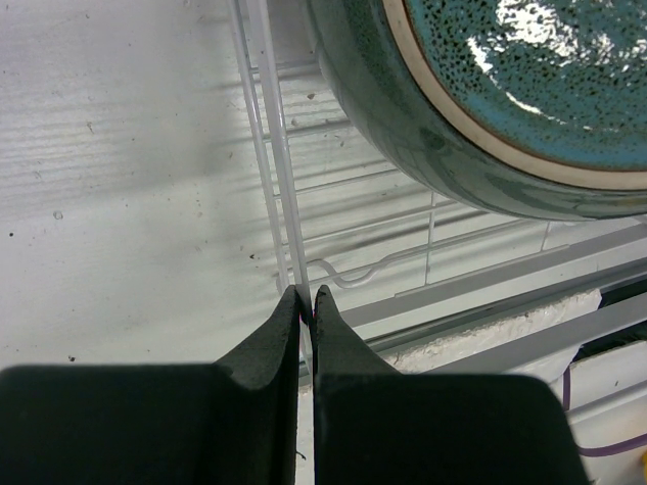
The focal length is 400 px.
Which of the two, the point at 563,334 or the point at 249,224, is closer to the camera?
the point at 249,224

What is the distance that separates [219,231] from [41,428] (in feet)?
0.640

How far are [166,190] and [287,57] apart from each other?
0.289 feet

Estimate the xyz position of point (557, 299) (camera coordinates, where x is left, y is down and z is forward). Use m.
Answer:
(-0.212, 0.052, 0.354)

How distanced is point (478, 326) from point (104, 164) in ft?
0.980

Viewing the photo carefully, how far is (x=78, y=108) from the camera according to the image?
0.563ft

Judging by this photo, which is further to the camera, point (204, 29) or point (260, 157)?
point (260, 157)

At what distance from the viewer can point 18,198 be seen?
18.2cm

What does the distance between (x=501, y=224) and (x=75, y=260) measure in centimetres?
27.1

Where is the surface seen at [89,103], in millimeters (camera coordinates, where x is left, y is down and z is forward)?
(101, -60, 172)

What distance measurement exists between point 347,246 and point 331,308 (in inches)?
5.34

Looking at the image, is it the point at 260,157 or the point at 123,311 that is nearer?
the point at 260,157

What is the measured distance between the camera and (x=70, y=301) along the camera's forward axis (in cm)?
21.6

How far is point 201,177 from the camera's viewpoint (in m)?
0.203

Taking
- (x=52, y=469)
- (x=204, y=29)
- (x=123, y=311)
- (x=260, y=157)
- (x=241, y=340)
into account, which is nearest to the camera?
(x=52, y=469)

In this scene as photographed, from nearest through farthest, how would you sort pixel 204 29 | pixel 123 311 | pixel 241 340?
pixel 241 340 < pixel 204 29 < pixel 123 311

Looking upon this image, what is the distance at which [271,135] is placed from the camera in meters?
0.203

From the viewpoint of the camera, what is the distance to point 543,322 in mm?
362

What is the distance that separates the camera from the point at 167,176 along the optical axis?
0.650 ft

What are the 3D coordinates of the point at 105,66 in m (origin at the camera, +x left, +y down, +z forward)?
(0.091, -0.074, 0.167)

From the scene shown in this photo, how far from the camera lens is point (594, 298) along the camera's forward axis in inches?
14.47

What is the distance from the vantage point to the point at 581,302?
0.365 m

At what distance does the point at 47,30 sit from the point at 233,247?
0.126 m
